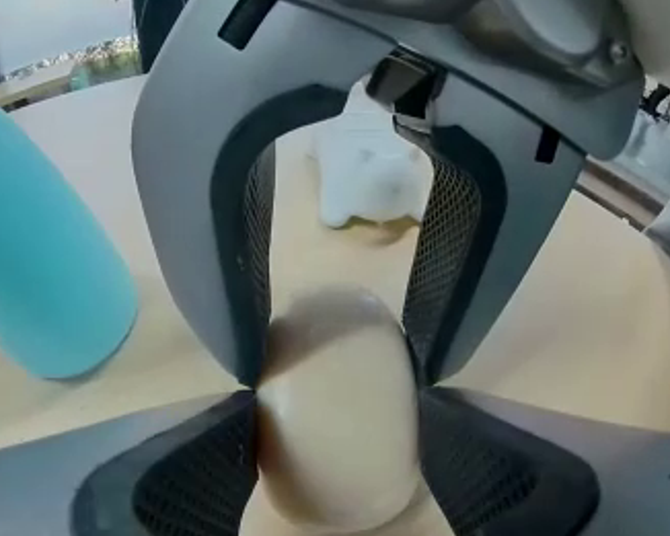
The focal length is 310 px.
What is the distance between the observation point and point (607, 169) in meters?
2.030

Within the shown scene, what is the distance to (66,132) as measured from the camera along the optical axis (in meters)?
0.375

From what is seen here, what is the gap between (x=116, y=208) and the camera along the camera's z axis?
0.253 meters

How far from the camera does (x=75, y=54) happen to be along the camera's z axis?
141.5cm

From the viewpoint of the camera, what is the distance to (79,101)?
1.570 feet

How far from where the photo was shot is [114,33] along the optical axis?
1482 mm

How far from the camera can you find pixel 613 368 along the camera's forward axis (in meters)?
0.163
